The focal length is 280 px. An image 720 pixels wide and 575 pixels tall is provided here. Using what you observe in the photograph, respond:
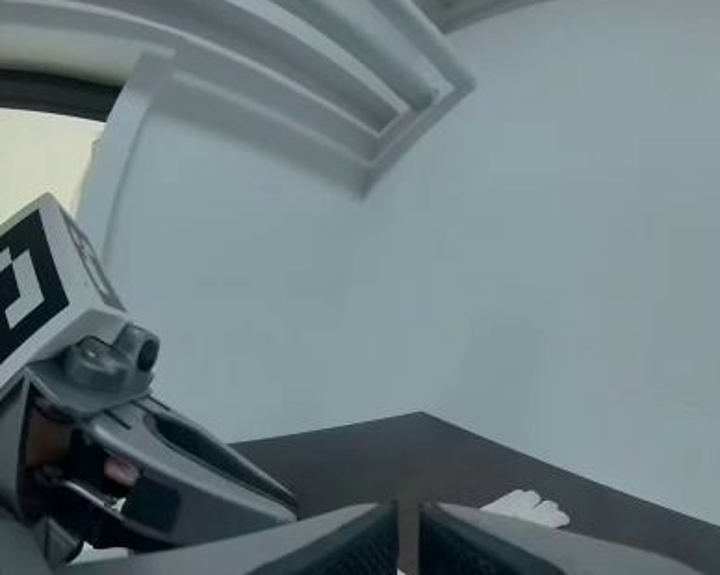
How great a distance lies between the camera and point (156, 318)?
0.885 metres

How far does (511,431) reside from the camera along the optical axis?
63.8cm

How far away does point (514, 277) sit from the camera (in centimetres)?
76.1

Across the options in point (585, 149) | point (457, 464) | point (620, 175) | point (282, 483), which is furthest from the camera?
point (585, 149)

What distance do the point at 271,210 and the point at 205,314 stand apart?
0.476m

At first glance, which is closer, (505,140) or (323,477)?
(323,477)

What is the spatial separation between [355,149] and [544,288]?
1.125 m

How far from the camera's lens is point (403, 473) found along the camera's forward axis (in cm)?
45.8

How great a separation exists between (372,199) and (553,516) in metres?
1.363

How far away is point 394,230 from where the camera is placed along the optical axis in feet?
3.946

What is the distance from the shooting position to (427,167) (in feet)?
3.755

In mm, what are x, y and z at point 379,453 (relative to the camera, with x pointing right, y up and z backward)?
(35, -359, -540)

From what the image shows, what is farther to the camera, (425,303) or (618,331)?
(425,303)

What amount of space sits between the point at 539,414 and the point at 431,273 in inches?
23.33

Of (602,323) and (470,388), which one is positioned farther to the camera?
(470,388)

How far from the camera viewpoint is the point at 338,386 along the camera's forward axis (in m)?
1.253

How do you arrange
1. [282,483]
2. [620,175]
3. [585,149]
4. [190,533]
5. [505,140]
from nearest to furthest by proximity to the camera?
[190,533], [282,483], [620,175], [585,149], [505,140]

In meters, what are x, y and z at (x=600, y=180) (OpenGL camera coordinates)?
(0.646, 0.344, -0.631)

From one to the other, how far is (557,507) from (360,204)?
140.5 centimetres

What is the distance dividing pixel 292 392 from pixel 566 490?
1.083 meters

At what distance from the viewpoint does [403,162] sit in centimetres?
126.7

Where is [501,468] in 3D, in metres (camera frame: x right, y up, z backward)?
(0.324, -0.406, -0.500)

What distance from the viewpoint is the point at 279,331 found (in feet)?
3.803
